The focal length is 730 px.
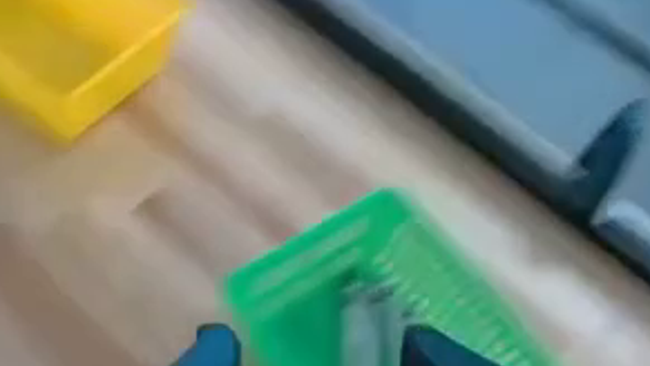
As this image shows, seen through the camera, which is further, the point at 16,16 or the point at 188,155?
the point at 16,16

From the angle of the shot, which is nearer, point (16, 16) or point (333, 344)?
point (333, 344)

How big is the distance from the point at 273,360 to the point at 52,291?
13.2cm

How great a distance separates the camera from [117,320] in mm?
371

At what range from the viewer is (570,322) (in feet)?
1.394

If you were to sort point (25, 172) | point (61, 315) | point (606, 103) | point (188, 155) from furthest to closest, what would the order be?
point (606, 103)
point (188, 155)
point (25, 172)
point (61, 315)

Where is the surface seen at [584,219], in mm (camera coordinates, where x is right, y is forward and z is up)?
(155, 449, -23)

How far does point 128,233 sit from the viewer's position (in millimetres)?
401

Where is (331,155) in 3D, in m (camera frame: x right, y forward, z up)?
(0.003, 0.458, 0.017)

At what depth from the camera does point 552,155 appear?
473 mm

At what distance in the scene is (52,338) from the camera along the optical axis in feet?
1.177

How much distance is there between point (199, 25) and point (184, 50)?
0.025 meters

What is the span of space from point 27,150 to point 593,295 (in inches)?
13.58

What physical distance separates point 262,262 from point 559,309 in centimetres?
19.0

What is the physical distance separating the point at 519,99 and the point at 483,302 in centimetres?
144.7

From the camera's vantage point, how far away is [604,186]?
440 mm

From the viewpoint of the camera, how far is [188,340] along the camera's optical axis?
37.3cm

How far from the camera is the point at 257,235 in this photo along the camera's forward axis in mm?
416

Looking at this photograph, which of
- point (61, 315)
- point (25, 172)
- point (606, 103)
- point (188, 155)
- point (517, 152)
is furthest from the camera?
point (606, 103)

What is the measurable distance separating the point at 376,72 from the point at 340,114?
43 millimetres

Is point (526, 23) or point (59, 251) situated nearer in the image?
point (59, 251)

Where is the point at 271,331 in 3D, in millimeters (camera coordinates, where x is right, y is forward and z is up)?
(-29, 383, -80)

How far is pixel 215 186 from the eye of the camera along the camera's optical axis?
0.429 metres
